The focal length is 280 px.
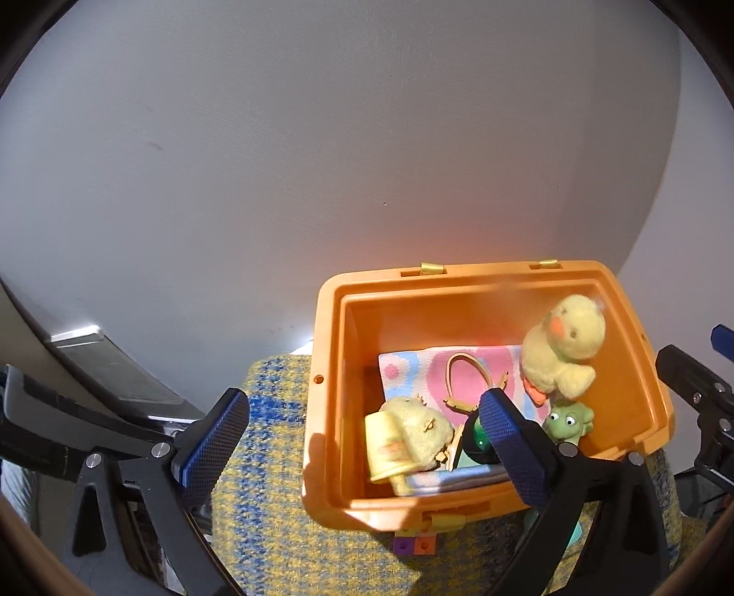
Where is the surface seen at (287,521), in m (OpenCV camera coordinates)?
(-0.082, 0.225, 0.226)

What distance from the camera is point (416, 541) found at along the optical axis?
0.199 meters

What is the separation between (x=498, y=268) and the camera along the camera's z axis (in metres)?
0.237

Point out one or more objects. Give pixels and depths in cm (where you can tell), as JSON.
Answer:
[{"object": "small plush chick", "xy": [424, 428]}, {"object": "yellow plush duck", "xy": [566, 350]}, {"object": "pink patterned cloth", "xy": [413, 366]}, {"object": "pale yellow cup", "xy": [386, 445]}, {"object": "open orange box", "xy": [331, 348]}, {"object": "yellow-and-blue woven cloth", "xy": [271, 527], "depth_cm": 22.1}]

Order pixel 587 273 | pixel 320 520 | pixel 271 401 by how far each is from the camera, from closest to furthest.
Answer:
pixel 320 520 → pixel 587 273 → pixel 271 401

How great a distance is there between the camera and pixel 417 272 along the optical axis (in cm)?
24.8

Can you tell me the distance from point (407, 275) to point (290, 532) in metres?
0.288

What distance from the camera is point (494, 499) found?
130mm

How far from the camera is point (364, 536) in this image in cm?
21.4

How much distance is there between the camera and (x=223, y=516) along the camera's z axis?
225mm

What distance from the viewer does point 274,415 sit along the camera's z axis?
1.000 ft

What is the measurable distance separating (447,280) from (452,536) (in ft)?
0.843

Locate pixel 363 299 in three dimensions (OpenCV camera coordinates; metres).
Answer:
(-0.002, -0.007, 0.249)

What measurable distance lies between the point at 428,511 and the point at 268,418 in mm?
228

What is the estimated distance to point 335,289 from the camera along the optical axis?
0.806ft

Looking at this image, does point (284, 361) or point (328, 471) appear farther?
point (284, 361)

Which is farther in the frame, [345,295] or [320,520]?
[345,295]

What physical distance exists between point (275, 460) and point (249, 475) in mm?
37
